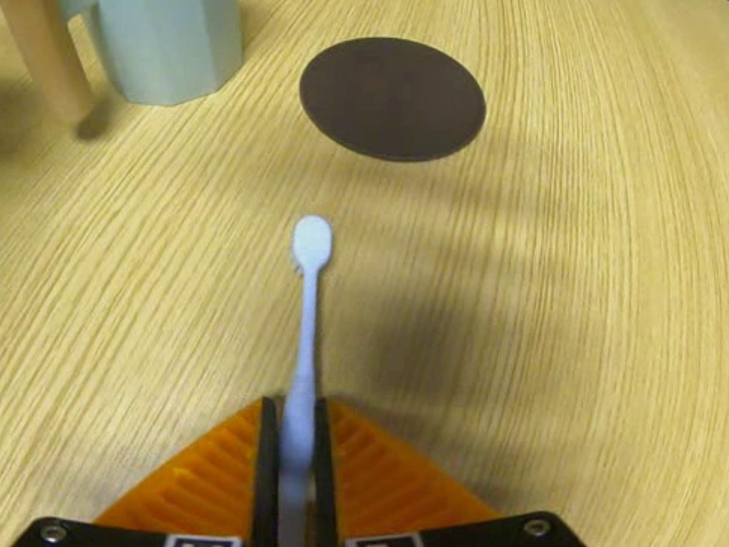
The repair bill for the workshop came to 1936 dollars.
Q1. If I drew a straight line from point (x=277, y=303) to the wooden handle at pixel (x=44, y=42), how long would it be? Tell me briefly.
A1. That's roughly 5.6 in.

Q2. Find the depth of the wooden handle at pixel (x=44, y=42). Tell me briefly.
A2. It's about 5.0 in away.

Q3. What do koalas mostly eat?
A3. Eucalyptus leaves

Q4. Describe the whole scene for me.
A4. An orange and black gripper is holding a pale toothbrush above a light wood-grain table. A dark round coaster lies beyond it, and part of a light blue cup with a wood-coloured handle shows at the top left.

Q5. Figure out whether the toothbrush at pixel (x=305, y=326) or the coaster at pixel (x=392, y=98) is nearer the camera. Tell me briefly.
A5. That would be the toothbrush.

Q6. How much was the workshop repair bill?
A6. The repair bill was 1936 dollars.

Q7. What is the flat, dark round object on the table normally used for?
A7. Resting a drink on

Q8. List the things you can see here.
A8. Toothbrush, cup, coaster, gripper, wooden table

